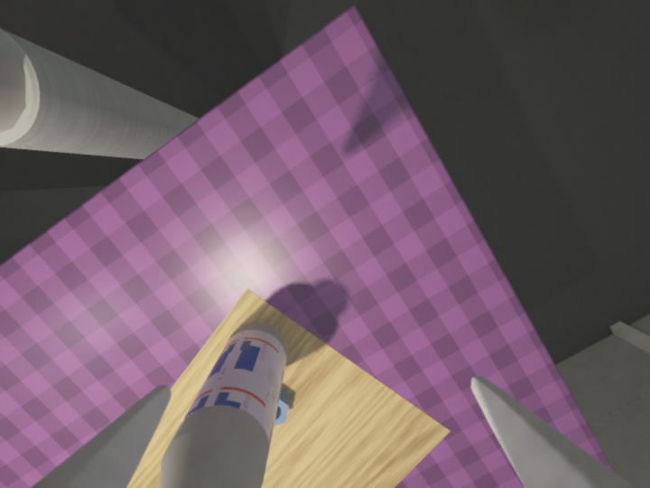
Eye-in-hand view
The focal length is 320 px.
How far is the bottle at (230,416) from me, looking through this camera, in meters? Maybe 0.188 m.
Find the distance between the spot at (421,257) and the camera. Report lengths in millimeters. Somewhere near 291 mm.
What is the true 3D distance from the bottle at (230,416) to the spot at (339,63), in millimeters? It comes to 266 mm.
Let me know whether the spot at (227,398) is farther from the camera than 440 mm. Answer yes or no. No.
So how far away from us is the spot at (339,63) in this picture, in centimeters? The spot at (339,63) sits about 25.6 cm away.
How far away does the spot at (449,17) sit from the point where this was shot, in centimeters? The spot at (449,17) sits about 109.3 cm away.
